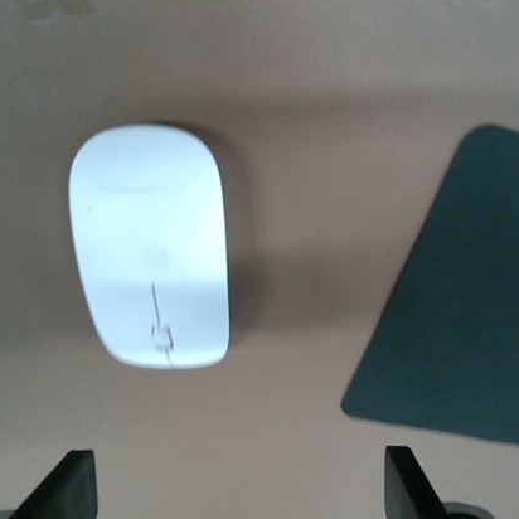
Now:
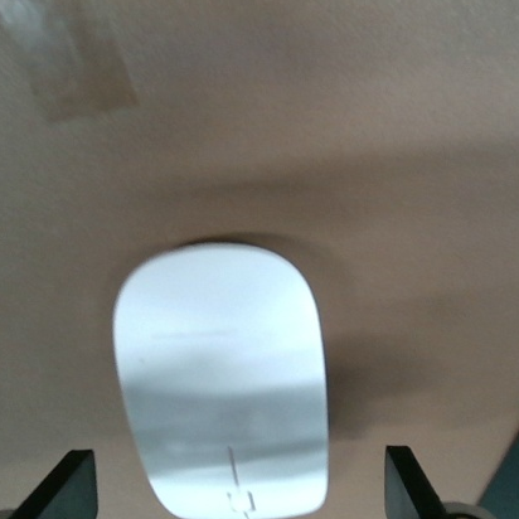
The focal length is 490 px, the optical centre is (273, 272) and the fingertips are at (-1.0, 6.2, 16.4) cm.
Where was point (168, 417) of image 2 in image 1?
[107, 256]
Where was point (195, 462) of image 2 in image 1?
[127, 299]
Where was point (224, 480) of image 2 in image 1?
[150, 317]
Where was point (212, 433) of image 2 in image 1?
[139, 272]
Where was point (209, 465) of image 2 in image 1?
[138, 302]
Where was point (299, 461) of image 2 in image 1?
[206, 306]
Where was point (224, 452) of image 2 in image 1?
[149, 290]
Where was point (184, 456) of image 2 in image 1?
[118, 292]
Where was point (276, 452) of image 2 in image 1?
[188, 296]
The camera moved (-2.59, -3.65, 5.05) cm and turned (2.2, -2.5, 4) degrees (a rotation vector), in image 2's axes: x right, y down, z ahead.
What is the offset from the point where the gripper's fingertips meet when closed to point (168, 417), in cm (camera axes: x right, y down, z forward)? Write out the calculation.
Same point in image 1: (107, 256)
Lens distortion: small
Without the rotation = (107, 256) rotated by (-2.2, 2.5, -4) degrees = (130, 286)
Disparity in y = 286 − 417 = -131 px
Pixels from centre = 286 − 272 = 14 px
Depth = (focal length × move down − pixels from centre × move ahead) / disparity = (490 × (-3.65) − 14 × 5.05) / (-131) = (-1788.5 − 70.7) / (-131) = -1859.2 / (-131) = 14.2 cm
Right of the camera = (x − centre x) × depth / focal length = (168 − 273) × 14.2 / 490 = -3.0 cm
Down from the camera = (y − centre y) × depth / focal length = (417 − 272) × 14.2 / 490 = 4.2 cm
From the fingertips = (right, down, depth) − fingertips = (-3.0, 4.2, 14.2) − (-1.0, 6.2, 16.4) = (-2.0, -2.0, -2.2) cm
Between the fingers? no
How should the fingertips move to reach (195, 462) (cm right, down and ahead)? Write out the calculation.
Same point in image 1: (127, 299)
Lens distortion: small
Without the rotation = (127, 299) rotated by (-2.2, 2.5, -4) degrees = (152, 327)
Disparity in y = 327 − 462 = -135 px
Pixels from centre = 327 − 272 = 55 px
Depth = (focal length × move down − pixels from centre × move ahead) / disparity = (490 × (-3.65) − 55 × 5.05) / (-135) = (-1788.5 − 277.75) / (-135) = -2066.25 / (-135) = 15.3 cm
Right of the camera = (x − centre x) × depth / focal length = (195 − 273) × 15.3 / 490 = -2.4 cm
Down from the camera = (y − centre y) × depth / focal length = (462 − 272) × 15.3 / 490 = 5.9 cm
From the fingertips = (right, down, depth) − fingertips = (-2.4, 5.9, 15.3) − (-1.0, 6.2, 16.4) = (-1.4, -0.3, -1.1) cm
Between the fingers? yes
